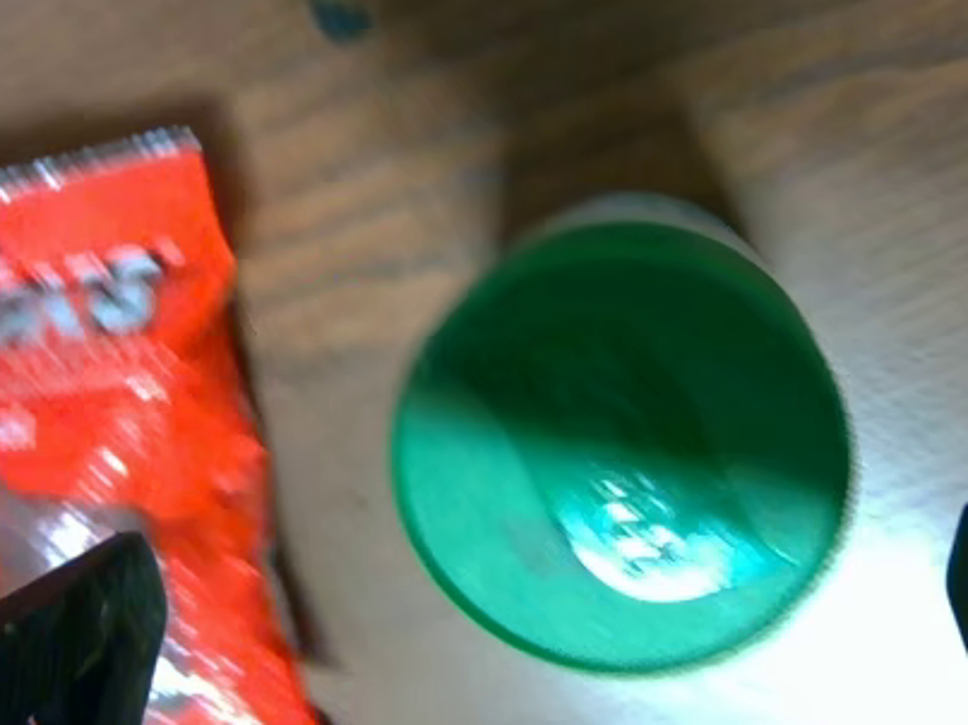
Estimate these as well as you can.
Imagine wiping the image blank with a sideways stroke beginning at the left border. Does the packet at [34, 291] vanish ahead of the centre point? yes
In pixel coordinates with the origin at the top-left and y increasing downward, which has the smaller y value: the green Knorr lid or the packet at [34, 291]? the packet
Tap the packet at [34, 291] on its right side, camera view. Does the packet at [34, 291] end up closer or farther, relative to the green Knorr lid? farther
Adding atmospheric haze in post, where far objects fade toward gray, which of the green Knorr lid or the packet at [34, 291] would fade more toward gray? the packet
